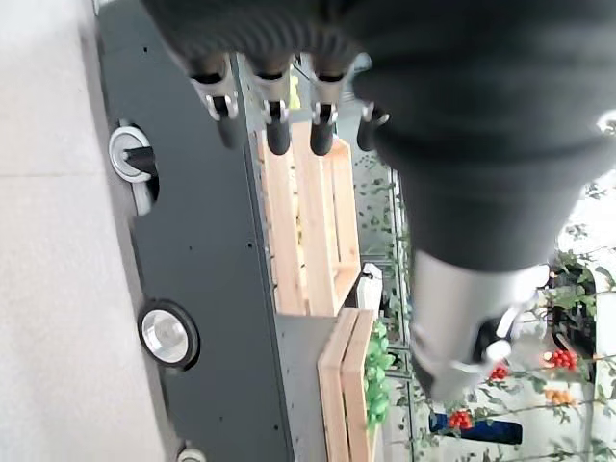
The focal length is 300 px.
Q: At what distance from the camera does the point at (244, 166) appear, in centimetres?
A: 51.5 centimetres
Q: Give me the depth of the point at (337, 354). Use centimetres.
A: 77.5 centimetres
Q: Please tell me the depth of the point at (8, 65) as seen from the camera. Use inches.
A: 20.0 inches
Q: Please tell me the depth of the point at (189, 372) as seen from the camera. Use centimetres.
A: 66.3 centimetres
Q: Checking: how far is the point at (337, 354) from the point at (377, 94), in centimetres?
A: 77.4 centimetres
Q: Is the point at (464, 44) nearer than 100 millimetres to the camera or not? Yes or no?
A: Yes
